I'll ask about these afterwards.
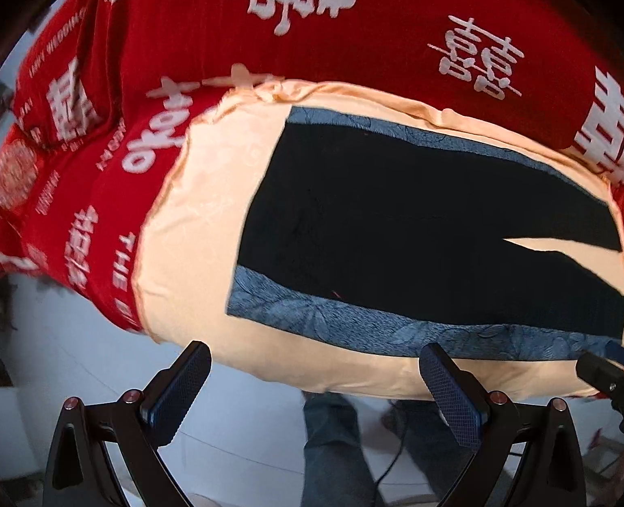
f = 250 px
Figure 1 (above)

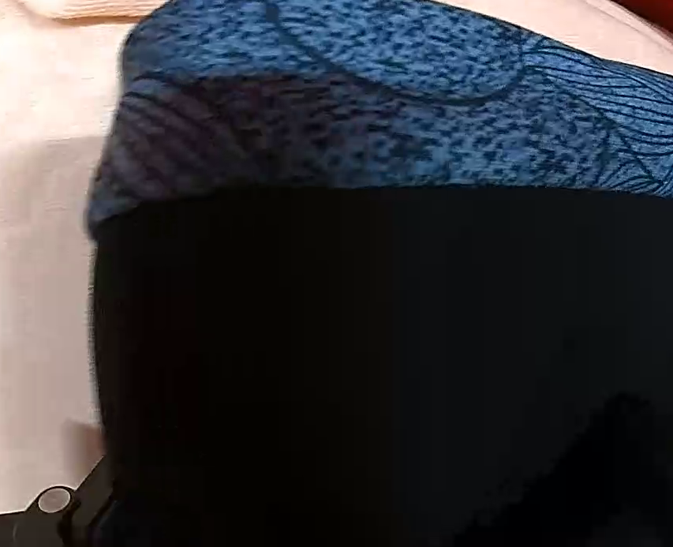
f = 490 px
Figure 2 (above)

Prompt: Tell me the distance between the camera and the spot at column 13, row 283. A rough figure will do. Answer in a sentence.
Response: The spot at column 13, row 283 lies at roughly 12 cm from the camera.

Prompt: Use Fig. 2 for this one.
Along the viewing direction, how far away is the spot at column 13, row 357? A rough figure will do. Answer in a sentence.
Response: The spot at column 13, row 357 lies at roughly 12 cm from the camera.

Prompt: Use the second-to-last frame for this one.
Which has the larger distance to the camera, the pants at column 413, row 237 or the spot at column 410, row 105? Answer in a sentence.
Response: Of the pants at column 413, row 237 and the spot at column 410, row 105, the more remote from the camera is the spot at column 410, row 105.

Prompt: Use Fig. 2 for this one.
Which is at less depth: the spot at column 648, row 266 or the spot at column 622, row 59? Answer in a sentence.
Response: From the camera's viewpoint, the closer of the spot at column 648, row 266 and the spot at column 622, row 59 is the spot at column 648, row 266.

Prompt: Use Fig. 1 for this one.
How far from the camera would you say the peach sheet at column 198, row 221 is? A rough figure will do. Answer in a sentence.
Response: The camera is separated from the peach sheet at column 198, row 221 by 35 cm.

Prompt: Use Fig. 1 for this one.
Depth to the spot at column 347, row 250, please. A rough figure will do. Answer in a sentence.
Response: The range from the camera to the spot at column 347, row 250 is 30 cm.

